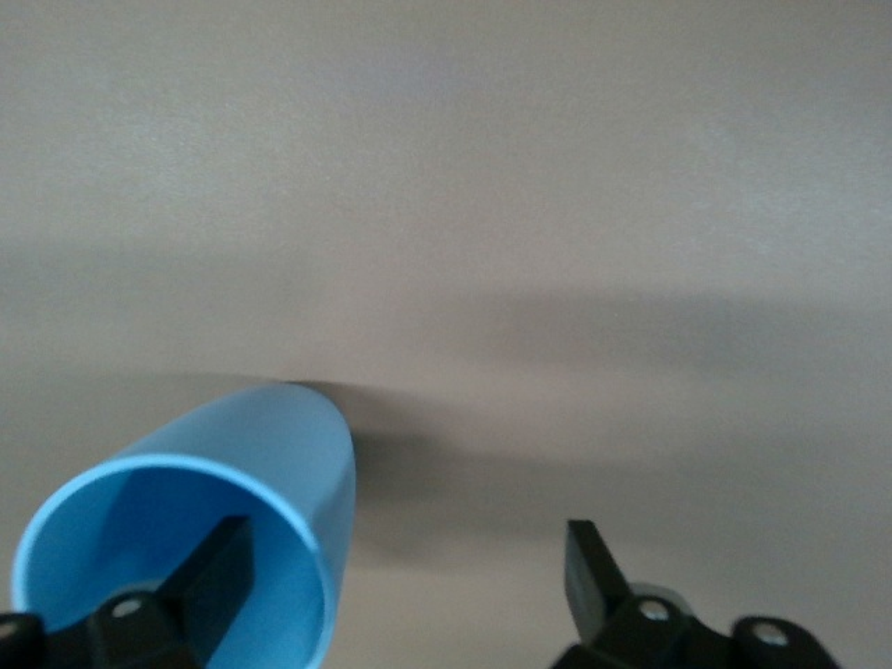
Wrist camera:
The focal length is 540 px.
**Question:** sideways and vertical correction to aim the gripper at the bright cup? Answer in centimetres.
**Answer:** left: 3.9 centimeters, up: 3.0 centimeters

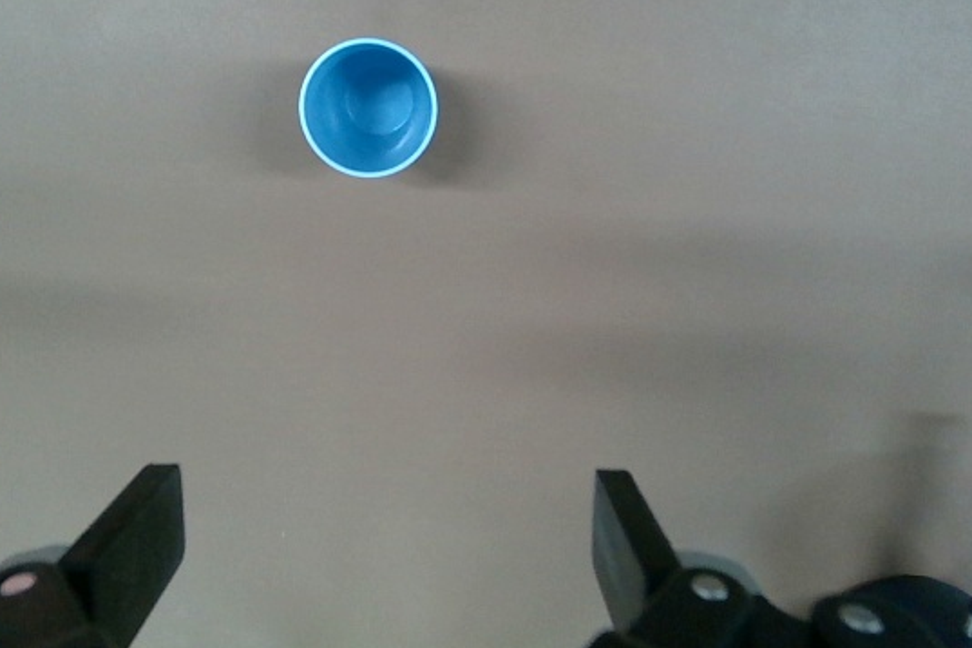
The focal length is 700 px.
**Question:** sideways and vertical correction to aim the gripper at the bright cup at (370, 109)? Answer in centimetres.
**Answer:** left: 3.7 centimeters, up: 10.7 centimeters

